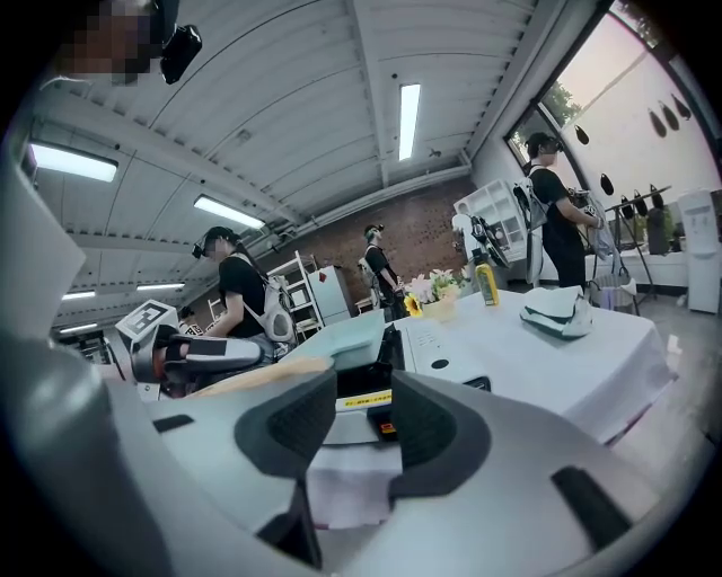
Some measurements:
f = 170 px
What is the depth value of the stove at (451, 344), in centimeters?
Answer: 23.5 cm
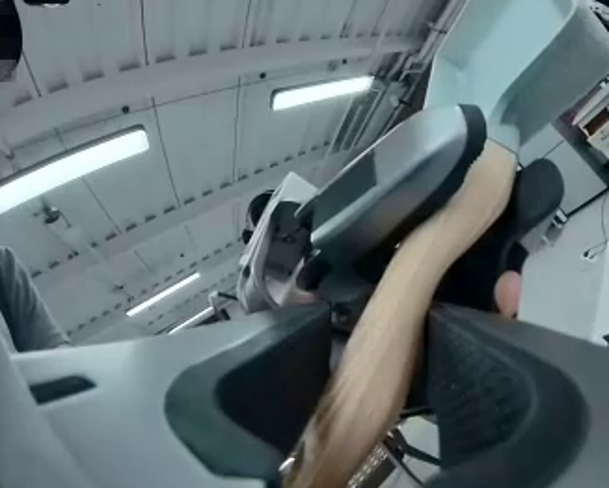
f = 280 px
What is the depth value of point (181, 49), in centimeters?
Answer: 177.6 cm
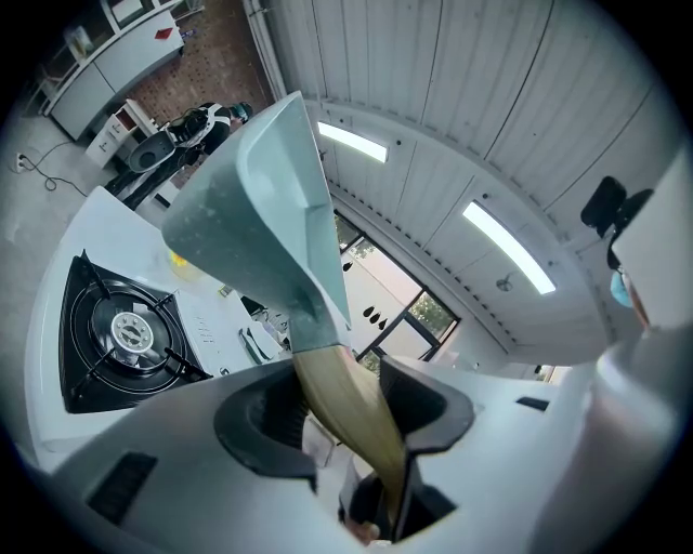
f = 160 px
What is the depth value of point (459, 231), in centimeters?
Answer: 193.5 cm
